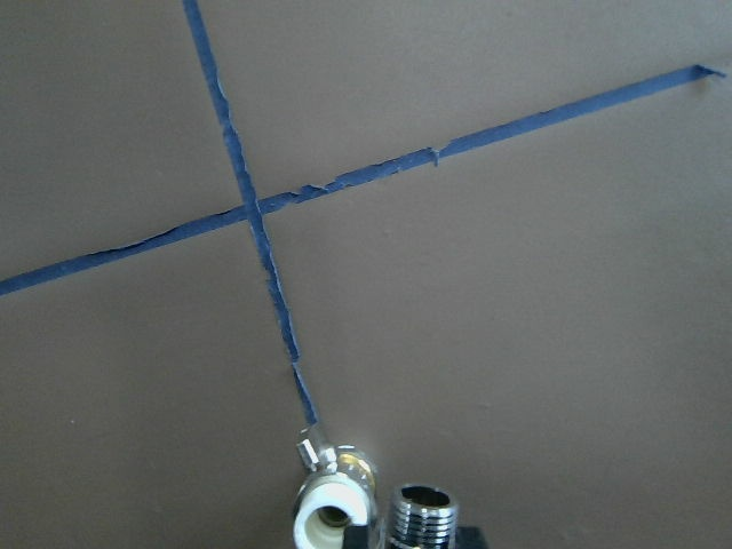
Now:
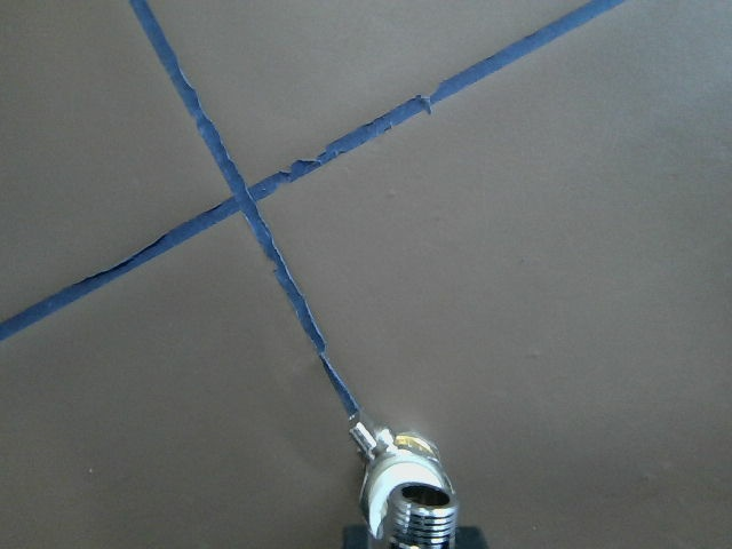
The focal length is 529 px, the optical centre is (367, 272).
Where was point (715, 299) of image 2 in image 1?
[661, 391]
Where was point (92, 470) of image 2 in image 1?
[72, 423]
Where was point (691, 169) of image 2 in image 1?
[667, 267]
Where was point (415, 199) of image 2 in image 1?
[406, 242]
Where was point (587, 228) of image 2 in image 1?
[557, 301]
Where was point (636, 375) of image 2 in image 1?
[572, 445]
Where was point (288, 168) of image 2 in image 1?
[298, 190]
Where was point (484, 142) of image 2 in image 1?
[480, 202]
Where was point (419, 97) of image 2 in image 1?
[429, 149]
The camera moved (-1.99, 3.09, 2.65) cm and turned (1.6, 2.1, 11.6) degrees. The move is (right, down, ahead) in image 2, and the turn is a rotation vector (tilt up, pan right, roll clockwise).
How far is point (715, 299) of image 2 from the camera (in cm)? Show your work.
Match in image 1: (661, 391)
Lens distortion: small
Corrected for the turn = (661, 391) rotated by (-1.6, -2.1, -11.6) degrees = (657, 345)
Parallax in x = 657 - 715 = -58 px
Pixels from centre = 657 - 367 = 290 px
Depth = (focal length * move right - pixels from centre * move ahead) / parallax = (529 * (-1.99) - 290 * 2.65) / (-58) = (-1052.71 - 768.5) / (-58) = -1821.21 / (-58) = 31.4 cm
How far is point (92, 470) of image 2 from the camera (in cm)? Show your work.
Match in image 1: (72, 423)
Lens distortion: small
Corrected for the turn = (72, 423) rotated by (-1.6, -2.1, -11.6) degrees = (82, 502)
Parallax in y = 502 - 470 = 32 px
Pixels from centre = 502 - 272 = 230 px
Depth = (focal length * move down - pixels from centre * move ahead) / parallax = (529 * 3.09 - 230 * 2.65) / 32 = (1634.61 - 609.5) / 32 = 1025.11 / 32 = 32.0 cm
